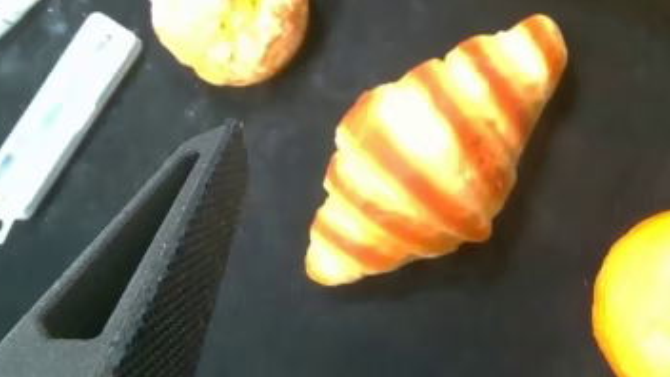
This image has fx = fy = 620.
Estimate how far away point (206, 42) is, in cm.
30.1
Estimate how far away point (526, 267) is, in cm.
27.3
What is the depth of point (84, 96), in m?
0.351
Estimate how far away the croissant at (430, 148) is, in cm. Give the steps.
True size ~ 8.0 cm
Endpoints: (347, 112), (514, 186)
Size in pixels = sqrt((514 - 347)**2 + (186 - 112)**2) = 183 px
Distance from the camera = focal length * true size / size in pixels = 620 * 8.0 / 183 = 27.1 cm
